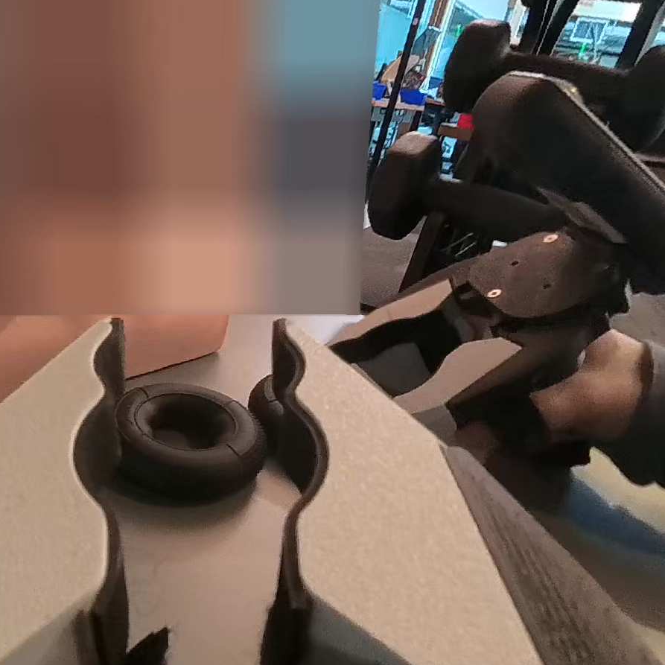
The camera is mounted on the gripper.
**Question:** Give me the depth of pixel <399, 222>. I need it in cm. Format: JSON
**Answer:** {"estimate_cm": 50.9}

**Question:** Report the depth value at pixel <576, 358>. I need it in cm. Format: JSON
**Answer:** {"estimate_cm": 27.0}

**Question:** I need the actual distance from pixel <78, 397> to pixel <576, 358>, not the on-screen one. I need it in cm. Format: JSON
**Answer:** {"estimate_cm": 22.2}

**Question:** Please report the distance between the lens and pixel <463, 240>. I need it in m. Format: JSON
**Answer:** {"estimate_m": 0.531}

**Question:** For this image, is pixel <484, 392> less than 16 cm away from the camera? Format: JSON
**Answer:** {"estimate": false}

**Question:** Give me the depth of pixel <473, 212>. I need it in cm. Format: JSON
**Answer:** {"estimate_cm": 48.9}

